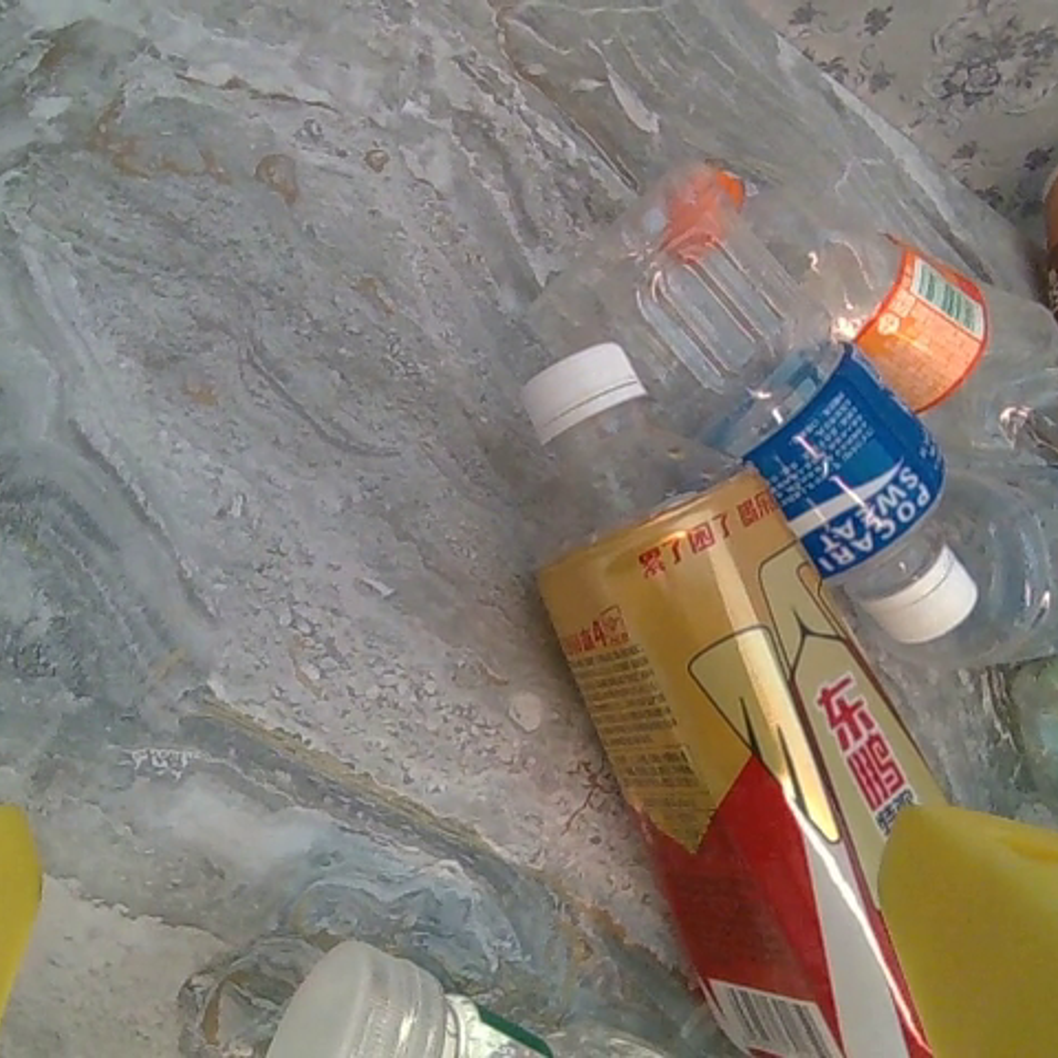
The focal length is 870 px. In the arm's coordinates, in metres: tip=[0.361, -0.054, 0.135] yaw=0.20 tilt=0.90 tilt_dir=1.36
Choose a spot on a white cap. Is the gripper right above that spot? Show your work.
White cap: at (371, 1003)
Where the gripper would land: (217, 853)
Error right in the image ≈ 0.021 m
Error up in the image ≈ -0.026 m
Image right, in the arm's axes = (cos(yaw), sin(yaw)) = (cos(0.20), sin(0.20)) = (0.980, 0.199)
Image up, in the arm's axes = (-sin(yaw), cos(yaw)) = (-0.199, 0.980)
Move = error right × image right + error up × image up = 0.021 × (0.980, 0.199) + (-0.026) × (-0.199, 0.980) = (0.026, -0.021) m
Goal = tip + move = (0.361, -0.054) + (0.026, -0.021) = (0.387, -0.075) m
Length of the move = √(0.026² + (-0.021)²) = 0.033 m
Lined up (within 0.02 m)? 0.033 ≥ 0.02, so no
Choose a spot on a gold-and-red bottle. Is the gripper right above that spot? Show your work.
Gold-and-red bottle: at (732, 730)
Where the gripper would land: (217, 853)
Error right in the image ≈ 0.100 m
Error up in the image ≈ 0.027 m
Image right, in the arm's axes = (cos(yaw), sin(yaw)) = (cos(0.20), sin(0.20)) = (0.980, 0.199)
Image up, in the arm's axes = (-sin(yaw), cos(yaw)) = (-0.199, 0.980)
Move = error right × image right + error up × image up = 0.100 × (0.980, 0.199) + 0.027 × (-0.199, 0.980) = (0.093, 0.046) m
Goal = tip + move = (0.361, -0.054) + (0.093, 0.046) = (0.454, -0.008) m
Length of the move = √(0.093² + 0.046²) = 0.104 m
Lined up (within 0.02 m)? 0.104 ≥ 0.02, so no
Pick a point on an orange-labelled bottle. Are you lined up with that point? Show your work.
Orange-labelled bottle: at (920, 320)
Where the gripper would land: (217, 853)
Error right in the image ≈ 0.196 m
Error up in the image ≈ 0.160 m
Image right, in the arm's axes = (cos(yaw), sin(yaw)) = (cos(0.20), sin(0.20)) = (0.980, 0.199)
Image up, in the arm's axes = (-sin(yaw), cos(yaw)) = (-0.199, 0.980)
Move = error right × image right + error up × image up = 0.196 × (0.980, 0.199) + 0.160 × (-0.199, 0.980) = (0.160, 0.196) m
Goal = tip + move = (0.361, -0.054) + (0.160, 0.196) = (0.521, 0.142) m
Length of the move = √(0.160² + 0.196²) = 0.253 m
Lined up (within 0.02 m)? 0.253 ≥ 0.02, so no
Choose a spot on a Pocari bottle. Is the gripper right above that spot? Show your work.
Pocari bottle: at (854, 472)
Where the gripper would land: (217, 853)
Error right in the image ≈ 0.148 m
Error up in the image ≈ 0.096 m
Image right, in the arm's axes = (cos(yaw), sin(yaw)) = (cos(0.20), sin(0.20)) = (0.980, 0.199)
Image up, in the arm's axes = (-sin(yaw), cos(yaw)) = (-0.199, 0.980)
Move = error right × image right + error up × image up = 0.148 × (0.980, 0.199) + 0.096 × (-0.199, 0.980) = (0.126, 0.124) m
Goal = tip + move = (0.361, -0.054) + (0.126, 0.124) = (0.487, 0.070) m
Length of the move = √(0.126² + 0.124²) = 0.177 m
Lined up (within 0.02 m)? 0.177 ≥ 0.02, so no
